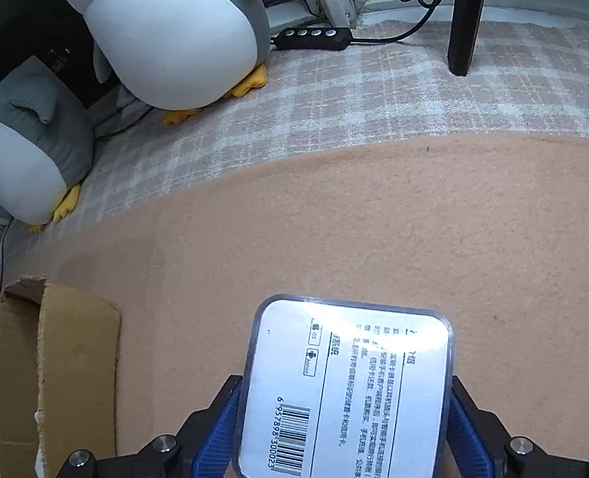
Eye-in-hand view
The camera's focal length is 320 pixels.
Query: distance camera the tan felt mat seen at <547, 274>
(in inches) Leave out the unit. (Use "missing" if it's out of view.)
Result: 4.3
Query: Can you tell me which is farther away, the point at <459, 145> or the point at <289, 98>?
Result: point at <289, 98>
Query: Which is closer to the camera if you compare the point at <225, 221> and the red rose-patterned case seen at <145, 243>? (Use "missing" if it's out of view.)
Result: missing
